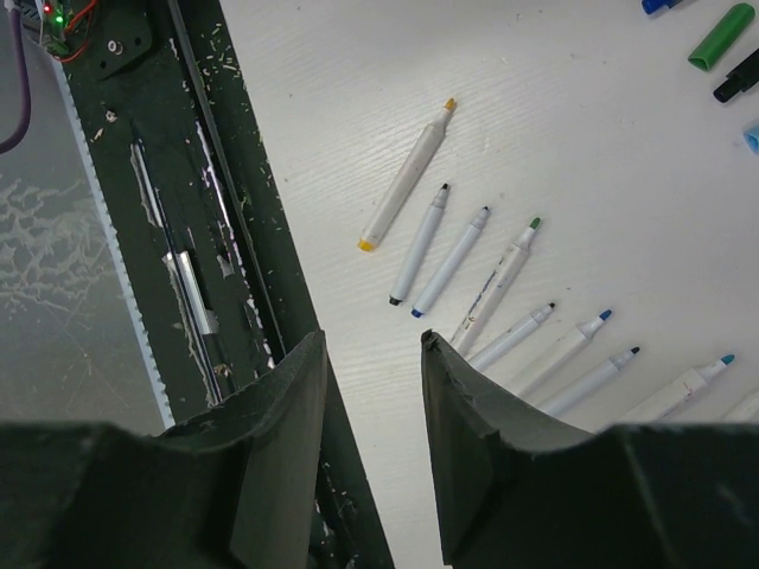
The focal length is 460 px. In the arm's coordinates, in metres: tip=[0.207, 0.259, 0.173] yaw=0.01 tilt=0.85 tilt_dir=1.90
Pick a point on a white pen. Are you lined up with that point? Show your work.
White pen: pixel (433, 133)
Spot straight below the gripper: (459, 289)
Offset right in the image ≈ -0.016 m
Offset up in the image ≈ 0.099 m
Image right, in the arm's axes = (cos(yaw), sin(yaw)) = (cos(0.01), sin(0.01)) = (1.000, 0.010)
Image up, in the arm's axes = (-sin(yaw), cos(yaw)) = (-0.010, 1.000)
Move = offset right · image right + offset up · image up = -0.016 · (1.000, 0.010) + 0.099 · (-0.010, 1.000) = (-0.017, 0.099) m
Target = tip + move = (0.207, 0.259) + (-0.017, 0.099) = (0.190, 0.358) m
Distance to move = √((-0.017)² + 0.099²) = 0.100 m
Lined up (within 0.02 m)? 0.100 ≥ 0.02, so no
